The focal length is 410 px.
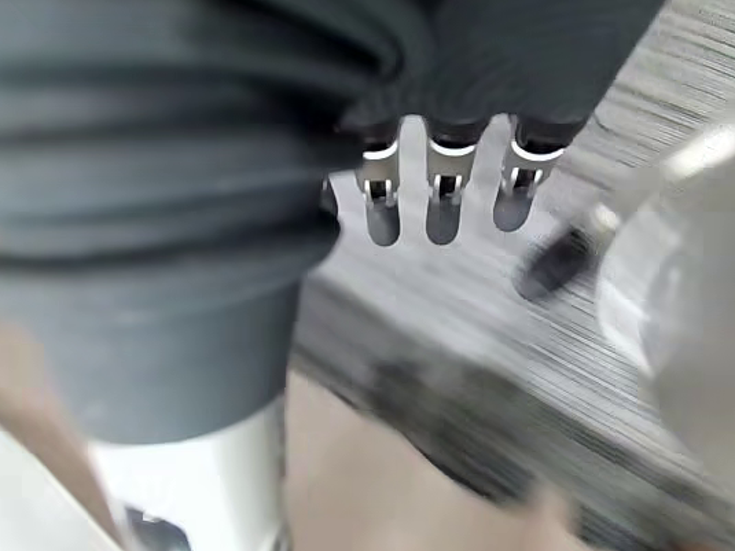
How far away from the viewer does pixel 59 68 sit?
4.2 centimetres

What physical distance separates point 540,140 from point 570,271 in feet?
1.611

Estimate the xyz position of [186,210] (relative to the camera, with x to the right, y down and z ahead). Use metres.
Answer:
(-0.022, -0.008, 0.051)

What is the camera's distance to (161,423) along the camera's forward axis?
6.4cm

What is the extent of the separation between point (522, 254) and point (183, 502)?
1.896 feet

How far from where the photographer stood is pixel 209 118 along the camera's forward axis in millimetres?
47

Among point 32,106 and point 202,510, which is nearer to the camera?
point 32,106

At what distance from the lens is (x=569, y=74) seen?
74 millimetres

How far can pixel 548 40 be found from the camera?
66mm

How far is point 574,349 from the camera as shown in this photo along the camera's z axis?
56.7cm

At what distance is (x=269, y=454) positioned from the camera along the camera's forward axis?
0.075 meters

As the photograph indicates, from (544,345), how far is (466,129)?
519mm

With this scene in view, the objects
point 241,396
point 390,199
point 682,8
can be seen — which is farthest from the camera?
point 682,8

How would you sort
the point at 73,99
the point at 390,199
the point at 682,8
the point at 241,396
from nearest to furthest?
the point at 73,99 → the point at 241,396 → the point at 390,199 → the point at 682,8

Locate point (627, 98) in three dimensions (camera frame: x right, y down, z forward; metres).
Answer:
(0.331, -0.225, 0.524)

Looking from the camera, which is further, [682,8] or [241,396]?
[682,8]

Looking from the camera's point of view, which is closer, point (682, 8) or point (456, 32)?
point (456, 32)

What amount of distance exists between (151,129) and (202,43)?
0.010 meters

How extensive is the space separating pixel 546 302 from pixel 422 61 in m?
0.574

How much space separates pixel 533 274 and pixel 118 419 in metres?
0.579

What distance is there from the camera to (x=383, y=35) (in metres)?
0.055

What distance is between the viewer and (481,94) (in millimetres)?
76

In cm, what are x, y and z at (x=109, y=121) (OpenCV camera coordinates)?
(-2.7, -1.6, 4.5)
